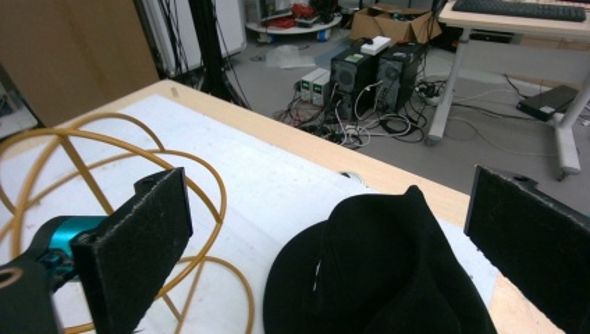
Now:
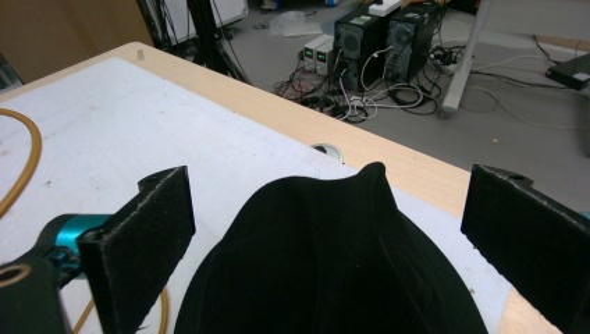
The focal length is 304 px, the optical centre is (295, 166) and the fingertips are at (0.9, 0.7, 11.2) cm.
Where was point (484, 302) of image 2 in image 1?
[480, 284]
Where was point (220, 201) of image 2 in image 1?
[275, 216]
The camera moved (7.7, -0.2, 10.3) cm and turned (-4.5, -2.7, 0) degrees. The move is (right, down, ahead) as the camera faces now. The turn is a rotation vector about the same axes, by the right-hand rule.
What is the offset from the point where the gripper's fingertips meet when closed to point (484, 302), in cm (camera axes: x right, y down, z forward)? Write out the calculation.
Match in image 1: (480, 284)
Lens distortion: small
Without the rotation = (480, 284) rotated by (4.5, 2.7, 0) degrees = (495, 260)
Parallax in y = 260 − 302 = -42 px
Pixels from centre = 260 − 166 = 94 px
Depth = (focal length × move down − pixels from centre × move ahead) / parallax = (304 × (-0.2) − 94 × 10.3) / (-42) = (-60.8 − 968.2) / (-42) = -1029 / (-42) = 24.5 cm
Right of the camera ≈ 15.5 cm
Down from the camera ≈ 11.1 cm
From the fingertips = (right, down, depth) − fingertips = (15.5, 11.1, 24.5) − (0.9, 0.7, 11.2) = (14.6, 10.4, 13.3) cm
Would closing now pinch that exact spot? no
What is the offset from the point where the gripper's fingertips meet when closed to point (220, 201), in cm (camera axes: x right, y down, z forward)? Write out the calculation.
Match in image 1: (275, 216)
Lens distortion: small
Without the rotation = (275, 216) rotated by (4.5, 2.7, 0) degrees = (289, 192)
Parallax in x = 289 − 220 = 69 px
Pixels from centre = 289 − 295 = -6 px
Depth = (focal length × move right − pixels from centre × move ahead) / parallax = (304 × 7.7 − (-6) × 10.3) / 69 = (2340.8 − (-61.8)) / 69 = 2402.6 / 69 = 34.8 cm
Right of the camera = (x − centre x) × depth / focal length = (220 − 295) × 34.8 / 304 = -8.6 cm
Down from the camera = (y − centre y) × depth / focal length = (201 − 166) × 34.8 / 304 = 4.0 cm
From the fingertips = (right, down, depth) − fingertips = (-8.6, 4.0, 34.8) − (0.9, 0.7, 11.2) = (-9.5, 3.3, 23.6) cm
Would closing now pinch that exact spot? no
